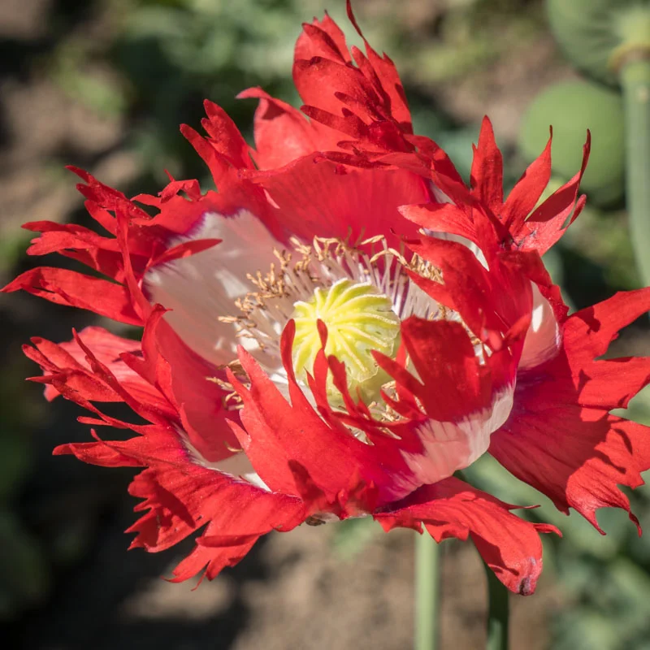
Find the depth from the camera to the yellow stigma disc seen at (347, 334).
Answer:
232 mm, roughly.
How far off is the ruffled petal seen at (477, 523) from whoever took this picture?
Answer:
Somewhere near 190 mm.
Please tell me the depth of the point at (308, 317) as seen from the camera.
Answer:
I'd estimate 240 mm.
